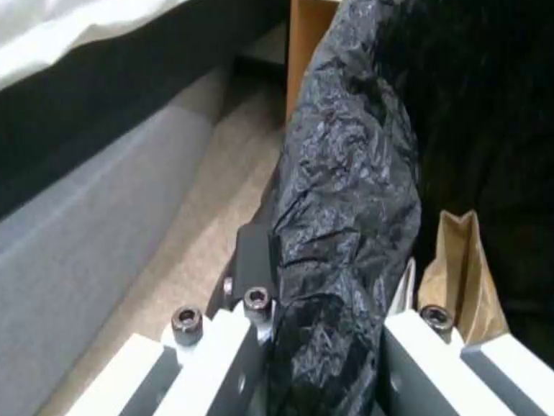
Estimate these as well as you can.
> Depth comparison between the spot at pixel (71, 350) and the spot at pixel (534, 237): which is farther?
spot at pixel (71, 350)
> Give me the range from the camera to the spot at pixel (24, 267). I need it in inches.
14.8
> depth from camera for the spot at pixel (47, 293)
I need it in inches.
16.1
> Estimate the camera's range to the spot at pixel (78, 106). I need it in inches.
16.0
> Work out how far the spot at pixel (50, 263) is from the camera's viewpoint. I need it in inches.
16.0
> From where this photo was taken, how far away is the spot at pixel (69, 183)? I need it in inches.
16.9
